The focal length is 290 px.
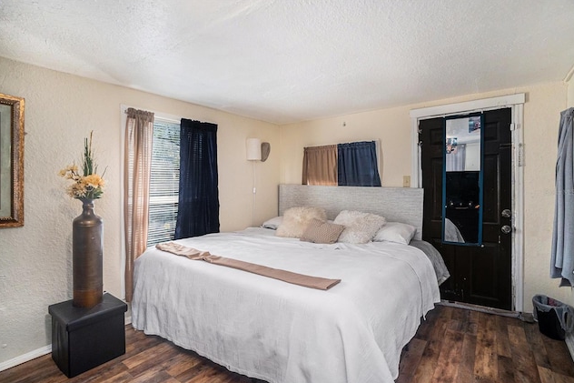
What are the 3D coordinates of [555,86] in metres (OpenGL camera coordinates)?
(2.61, 1.02, -2.83)

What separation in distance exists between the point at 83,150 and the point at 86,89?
56 cm

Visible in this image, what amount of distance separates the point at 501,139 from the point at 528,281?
1485 millimetres

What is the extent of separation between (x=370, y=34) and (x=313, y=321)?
182 cm

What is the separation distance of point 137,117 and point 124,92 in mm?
277

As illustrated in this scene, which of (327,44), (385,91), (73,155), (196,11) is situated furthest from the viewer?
(385,91)

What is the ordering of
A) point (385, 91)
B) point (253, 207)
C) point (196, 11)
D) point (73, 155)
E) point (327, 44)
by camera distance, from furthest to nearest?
point (253, 207), point (385, 91), point (73, 155), point (327, 44), point (196, 11)

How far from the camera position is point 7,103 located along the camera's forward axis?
220 cm

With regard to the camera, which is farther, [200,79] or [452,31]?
[200,79]

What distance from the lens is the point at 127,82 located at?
2772 millimetres

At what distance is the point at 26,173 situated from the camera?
232cm

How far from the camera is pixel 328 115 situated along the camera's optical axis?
13.6 ft

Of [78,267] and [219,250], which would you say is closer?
[78,267]

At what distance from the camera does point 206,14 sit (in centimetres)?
166

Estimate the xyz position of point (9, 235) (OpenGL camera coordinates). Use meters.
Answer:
(-2.15, -0.34, -2.24)

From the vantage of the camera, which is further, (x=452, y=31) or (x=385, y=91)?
(x=385, y=91)

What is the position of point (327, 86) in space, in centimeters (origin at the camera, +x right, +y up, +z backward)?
(41, 106, -293)

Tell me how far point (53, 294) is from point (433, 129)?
4.18 metres

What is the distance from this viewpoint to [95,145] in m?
2.72

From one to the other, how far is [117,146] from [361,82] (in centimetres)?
247

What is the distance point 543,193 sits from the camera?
2889mm

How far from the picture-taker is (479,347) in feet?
8.03

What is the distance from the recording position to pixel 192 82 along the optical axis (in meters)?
2.79
